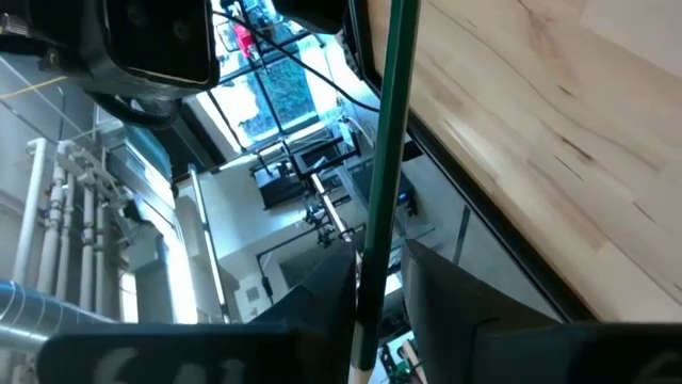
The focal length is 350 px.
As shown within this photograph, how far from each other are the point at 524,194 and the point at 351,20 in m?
0.375

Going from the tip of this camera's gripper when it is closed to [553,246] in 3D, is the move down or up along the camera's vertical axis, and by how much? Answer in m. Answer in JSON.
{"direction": "down", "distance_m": 0.031}

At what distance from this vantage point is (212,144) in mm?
4438

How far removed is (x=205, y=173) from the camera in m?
4.576

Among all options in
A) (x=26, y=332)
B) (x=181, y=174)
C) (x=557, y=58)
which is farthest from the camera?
(x=181, y=174)

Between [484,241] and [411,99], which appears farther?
[484,241]

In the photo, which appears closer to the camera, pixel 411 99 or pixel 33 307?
pixel 411 99

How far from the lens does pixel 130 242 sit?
3.279 m

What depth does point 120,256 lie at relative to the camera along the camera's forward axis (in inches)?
124.88

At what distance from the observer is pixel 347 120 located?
459.1 cm

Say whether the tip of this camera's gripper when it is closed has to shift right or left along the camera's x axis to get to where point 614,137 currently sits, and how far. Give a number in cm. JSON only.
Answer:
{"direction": "right", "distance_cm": 16.5}

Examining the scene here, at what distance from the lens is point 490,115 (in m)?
0.337

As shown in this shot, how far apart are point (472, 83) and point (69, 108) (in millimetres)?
4267

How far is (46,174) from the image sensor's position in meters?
2.739

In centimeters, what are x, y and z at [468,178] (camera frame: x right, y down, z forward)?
(15.5, -2.1, 43.2)

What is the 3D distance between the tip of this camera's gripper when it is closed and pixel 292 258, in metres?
4.041

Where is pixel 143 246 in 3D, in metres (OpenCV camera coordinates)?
(-1.909, 0.485, 3.255)

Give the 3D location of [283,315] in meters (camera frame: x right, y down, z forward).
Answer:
(-0.011, 0.021, 0.061)

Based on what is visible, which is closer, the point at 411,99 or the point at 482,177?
the point at 482,177

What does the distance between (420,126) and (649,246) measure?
12.39 inches

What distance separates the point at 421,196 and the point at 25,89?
365.8 cm

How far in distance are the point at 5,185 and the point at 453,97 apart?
3202 mm

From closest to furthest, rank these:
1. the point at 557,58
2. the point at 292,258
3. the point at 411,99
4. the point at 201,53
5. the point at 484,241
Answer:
the point at 201,53 < the point at 557,58 < the point at 411,99 < the point at 484,241 < the point at 292,258

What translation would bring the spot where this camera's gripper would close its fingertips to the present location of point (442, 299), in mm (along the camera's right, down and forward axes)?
(10, 2, -40)

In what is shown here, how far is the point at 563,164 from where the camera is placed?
0.275 metres

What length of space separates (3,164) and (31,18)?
3.297 meters

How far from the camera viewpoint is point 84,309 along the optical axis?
81.21 inches
